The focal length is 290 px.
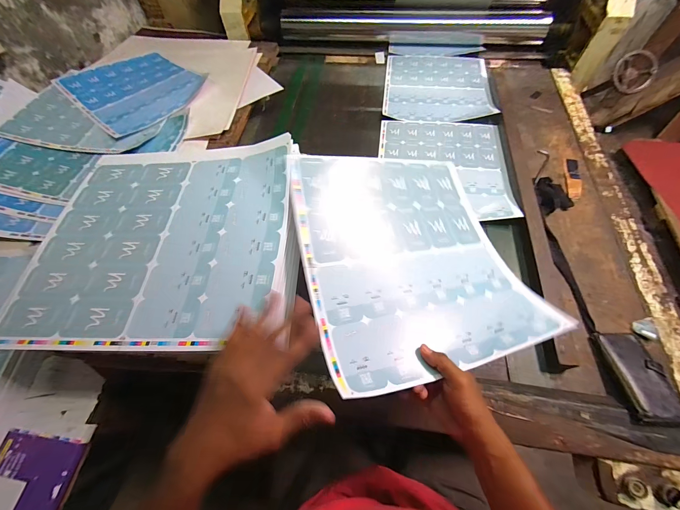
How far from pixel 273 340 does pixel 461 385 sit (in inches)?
9.46

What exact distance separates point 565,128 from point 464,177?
1.277 ft

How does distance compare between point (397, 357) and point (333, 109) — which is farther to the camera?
point (333, 109)

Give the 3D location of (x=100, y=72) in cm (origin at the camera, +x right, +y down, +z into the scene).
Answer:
(-77.9, -59.3, 95.9)

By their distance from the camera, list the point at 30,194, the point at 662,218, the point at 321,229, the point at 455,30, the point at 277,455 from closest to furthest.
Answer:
the point at 321,229
the point at 277,455
the point at 30,194
the point at 455,30
the point at 662,218

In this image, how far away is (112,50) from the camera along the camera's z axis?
3.565 feet

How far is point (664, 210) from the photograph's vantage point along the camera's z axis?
1527 millimetres

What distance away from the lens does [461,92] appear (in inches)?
40.03

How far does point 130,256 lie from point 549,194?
920 mm

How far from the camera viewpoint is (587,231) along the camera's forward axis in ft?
2.333

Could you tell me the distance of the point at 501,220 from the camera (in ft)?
2.414

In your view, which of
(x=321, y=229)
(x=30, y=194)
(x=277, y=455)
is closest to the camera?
(x=321, y=229)

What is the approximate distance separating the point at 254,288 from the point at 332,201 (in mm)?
200

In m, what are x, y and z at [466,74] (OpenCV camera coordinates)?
(0.463, -0.659, 1.074)

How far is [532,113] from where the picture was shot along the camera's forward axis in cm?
95.5

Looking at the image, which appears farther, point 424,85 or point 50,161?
point 424,85

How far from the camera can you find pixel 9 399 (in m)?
0.482

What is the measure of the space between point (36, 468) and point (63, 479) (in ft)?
0.168

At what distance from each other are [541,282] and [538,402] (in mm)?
237

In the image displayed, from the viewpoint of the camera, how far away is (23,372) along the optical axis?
1.645ft

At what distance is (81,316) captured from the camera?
413mm

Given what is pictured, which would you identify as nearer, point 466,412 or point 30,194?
point 466,412

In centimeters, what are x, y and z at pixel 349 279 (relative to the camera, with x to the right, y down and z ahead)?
(1.5, 3.8, 46.0)
